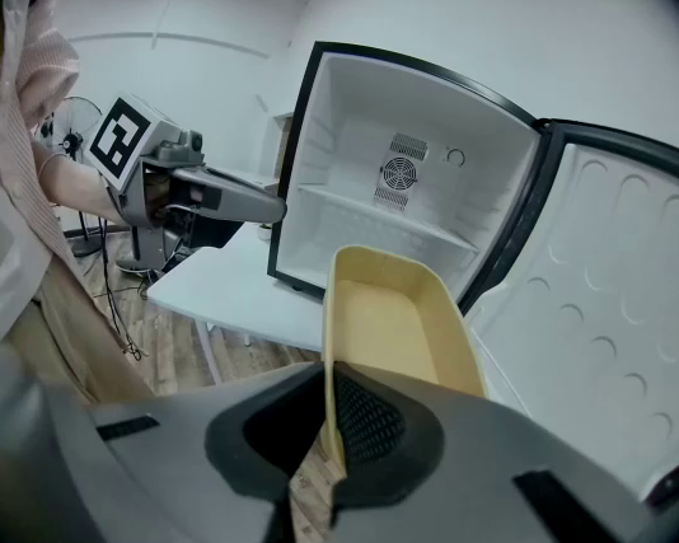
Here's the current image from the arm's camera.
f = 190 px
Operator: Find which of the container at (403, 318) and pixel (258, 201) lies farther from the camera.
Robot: The container at (403, 318)
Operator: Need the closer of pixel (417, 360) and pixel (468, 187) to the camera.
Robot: Pixel (417, 360)
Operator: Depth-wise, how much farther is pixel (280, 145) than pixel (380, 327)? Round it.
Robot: 1.82 m
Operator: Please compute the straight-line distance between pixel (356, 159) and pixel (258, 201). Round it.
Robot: 0.40 m
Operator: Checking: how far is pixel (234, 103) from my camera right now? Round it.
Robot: 1.48 m
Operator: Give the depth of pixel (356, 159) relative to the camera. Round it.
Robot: 0.46 m
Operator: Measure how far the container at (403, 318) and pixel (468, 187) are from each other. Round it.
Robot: 0.43 m
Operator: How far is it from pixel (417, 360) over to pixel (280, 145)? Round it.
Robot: 2.55 m
